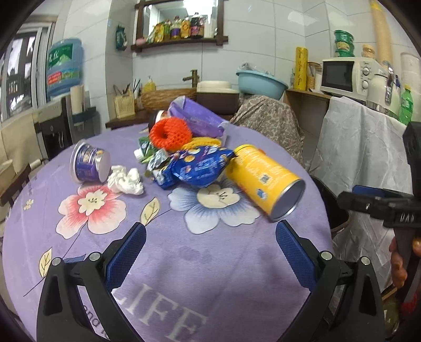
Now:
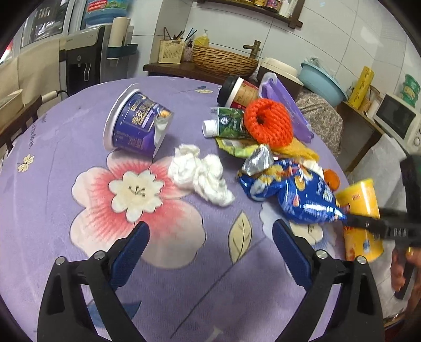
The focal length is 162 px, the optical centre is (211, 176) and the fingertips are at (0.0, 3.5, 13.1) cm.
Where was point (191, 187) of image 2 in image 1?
[116, 187]
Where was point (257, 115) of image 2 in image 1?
[158, 132]
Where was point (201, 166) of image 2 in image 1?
[120, 174]
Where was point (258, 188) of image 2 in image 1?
[158, 176]
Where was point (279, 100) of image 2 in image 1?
[181, 114]
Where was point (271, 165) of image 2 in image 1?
[166, 158]
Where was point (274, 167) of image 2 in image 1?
[169, 159]
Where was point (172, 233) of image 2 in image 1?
[107, 216]
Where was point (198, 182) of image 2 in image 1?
[117, 182]
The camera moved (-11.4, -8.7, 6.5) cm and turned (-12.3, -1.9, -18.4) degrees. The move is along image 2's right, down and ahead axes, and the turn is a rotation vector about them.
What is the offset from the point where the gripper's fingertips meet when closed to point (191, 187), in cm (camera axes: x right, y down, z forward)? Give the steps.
Match in image 1: (116, 187)
Lens distortion: too large to triangulate
Depth ≈ 15.7 cm
Right of the camera = (x - centre x) * depth / focal length = (191 - 211) * 15.7 / 162 = -1.9 cm
Down from the camera = (y - centre y) * depth / focal length = (187 - 176) * 15.7 / 162 = 1.1 cm
From the fingertips = (right, down, depth) - fingertips = (-1.9, 1.1, 15.7) - (0.0, 3.5, 13.1) = (-1.9, -2.4, 2.6) cm
Would the fingertips close on that exact spot? no
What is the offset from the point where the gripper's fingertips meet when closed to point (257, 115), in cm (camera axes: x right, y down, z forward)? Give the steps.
Match in image 1: (158, 132)
Lens distortion: too large to triangulate
Depth ≈ 20.4 cm
Right of the camera ≈ 6.4 cm
Down from the camera ≈ -8.3 cm
From the fingertips = (right, down, depth) - fingertips = (6.4, -8.3, 20.4) - (0.0, 3.5, 13.1) = (6.4, -11.8, 7.3) cm
Would the fingertips close on that exact spot? no
